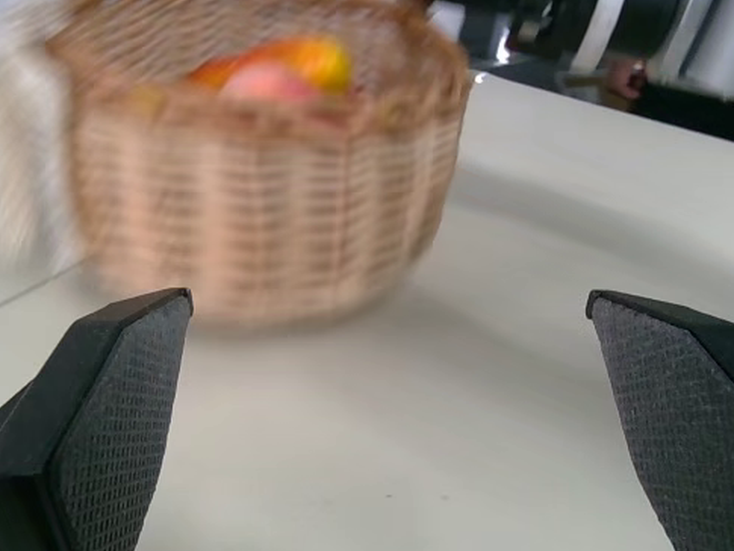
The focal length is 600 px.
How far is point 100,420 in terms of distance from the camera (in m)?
0.066

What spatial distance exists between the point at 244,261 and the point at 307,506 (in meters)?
0.095

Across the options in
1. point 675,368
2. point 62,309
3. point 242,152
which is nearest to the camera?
point 675,368

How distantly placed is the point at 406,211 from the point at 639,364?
174 mm

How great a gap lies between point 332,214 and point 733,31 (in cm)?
18.2

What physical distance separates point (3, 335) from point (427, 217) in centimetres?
19.8

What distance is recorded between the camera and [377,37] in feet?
1.117

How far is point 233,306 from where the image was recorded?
0.807ft

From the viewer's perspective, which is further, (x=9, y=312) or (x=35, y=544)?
(x=9, y=312)

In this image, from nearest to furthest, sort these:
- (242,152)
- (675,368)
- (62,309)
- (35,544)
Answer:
1. (35,544)
2. (675,368)
3. (242,152)
4. (62,309)

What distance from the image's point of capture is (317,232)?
0.768ft

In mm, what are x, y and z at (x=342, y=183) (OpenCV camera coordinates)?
(-9, -34, 224)

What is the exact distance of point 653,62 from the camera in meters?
0.273

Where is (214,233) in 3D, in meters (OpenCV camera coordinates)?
(-0.059, -0.016, 0.227)

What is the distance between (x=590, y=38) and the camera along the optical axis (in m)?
0.267

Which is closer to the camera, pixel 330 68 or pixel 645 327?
pixel 645 327

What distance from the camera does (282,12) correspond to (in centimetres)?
35.8

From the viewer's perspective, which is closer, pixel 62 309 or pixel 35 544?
pixel 35 544

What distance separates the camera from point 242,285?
241mm

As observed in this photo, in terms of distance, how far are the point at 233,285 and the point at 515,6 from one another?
179 millimetres

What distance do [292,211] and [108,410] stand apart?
6.39 inches

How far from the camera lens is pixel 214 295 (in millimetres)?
242

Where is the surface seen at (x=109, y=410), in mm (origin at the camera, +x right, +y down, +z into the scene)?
(-30, 16, 69)
